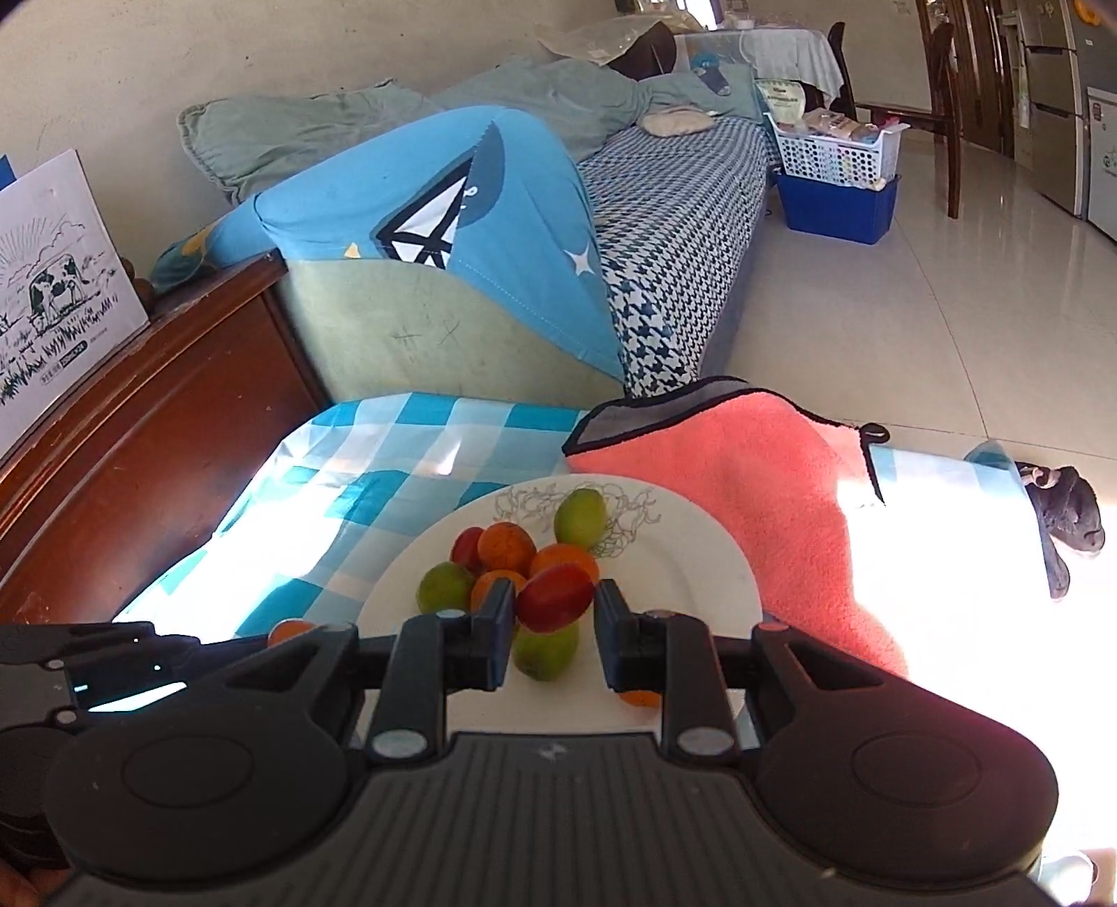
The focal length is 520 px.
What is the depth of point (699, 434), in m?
0.305
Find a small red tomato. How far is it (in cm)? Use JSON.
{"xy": [556, 596], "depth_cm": 13.8}
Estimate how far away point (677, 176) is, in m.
0.801
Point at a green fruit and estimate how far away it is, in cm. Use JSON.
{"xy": [579, 518], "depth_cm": 27.0}
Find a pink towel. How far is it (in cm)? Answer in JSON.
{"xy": [762, 464], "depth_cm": 27.0}
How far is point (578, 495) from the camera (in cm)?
27.8
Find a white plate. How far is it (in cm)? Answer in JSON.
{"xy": [669, 555], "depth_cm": 25.9}
